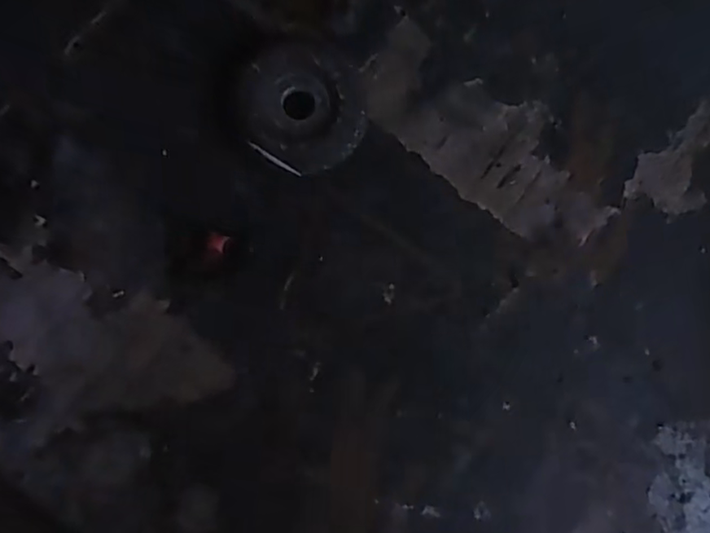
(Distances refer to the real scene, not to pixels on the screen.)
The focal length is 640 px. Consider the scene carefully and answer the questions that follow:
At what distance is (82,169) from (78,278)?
54 mm

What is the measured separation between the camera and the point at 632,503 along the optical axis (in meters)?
0.330

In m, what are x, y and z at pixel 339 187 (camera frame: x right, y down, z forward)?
(-0.008, -0.041, 0.328)

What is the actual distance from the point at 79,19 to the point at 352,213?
0.559ft

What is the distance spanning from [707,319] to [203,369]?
10.62 inches

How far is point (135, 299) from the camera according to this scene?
0.320 m

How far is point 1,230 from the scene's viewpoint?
314 mm

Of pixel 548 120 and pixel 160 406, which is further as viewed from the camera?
pixel 548 120

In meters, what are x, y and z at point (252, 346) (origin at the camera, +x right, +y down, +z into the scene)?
(-0.051, 0.040, 0.321)

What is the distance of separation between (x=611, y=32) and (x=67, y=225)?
306 mm

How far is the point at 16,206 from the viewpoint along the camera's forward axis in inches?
12.41

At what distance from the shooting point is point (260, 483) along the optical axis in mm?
313

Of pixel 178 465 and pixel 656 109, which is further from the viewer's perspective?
pixel 656 109

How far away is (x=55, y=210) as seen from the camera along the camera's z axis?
0.320 metres

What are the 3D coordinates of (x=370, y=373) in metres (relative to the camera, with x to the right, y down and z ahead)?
(0.008, 0.054, 0.325)

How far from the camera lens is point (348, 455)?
0.317 m

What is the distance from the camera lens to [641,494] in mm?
331

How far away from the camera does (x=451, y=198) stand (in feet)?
1.107

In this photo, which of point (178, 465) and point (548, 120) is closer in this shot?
point (178, 465)

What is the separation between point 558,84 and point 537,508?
227 millimetres

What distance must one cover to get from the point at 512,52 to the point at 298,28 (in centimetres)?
11.7
